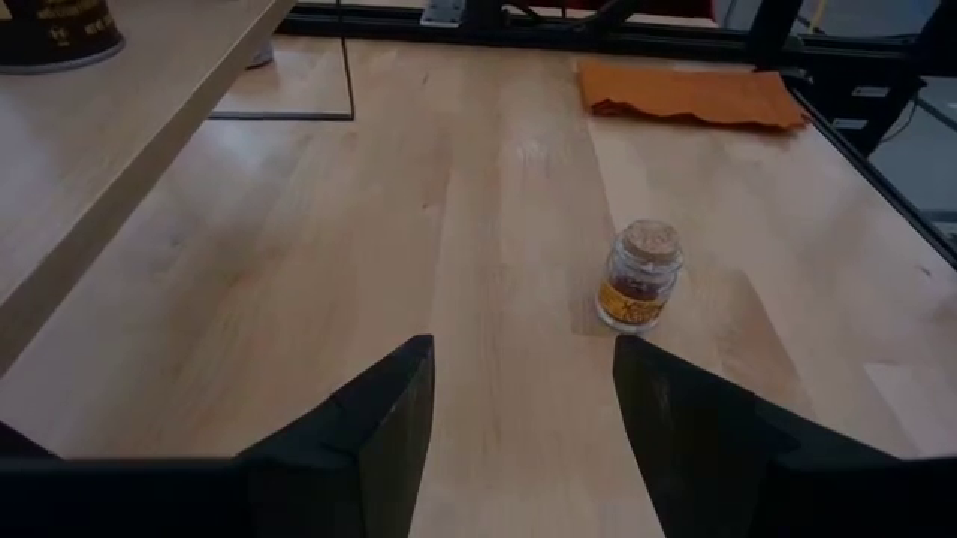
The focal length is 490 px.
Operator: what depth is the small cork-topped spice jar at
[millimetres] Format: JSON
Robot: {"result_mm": 269}
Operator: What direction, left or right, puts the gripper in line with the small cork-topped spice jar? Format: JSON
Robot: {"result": "right"}
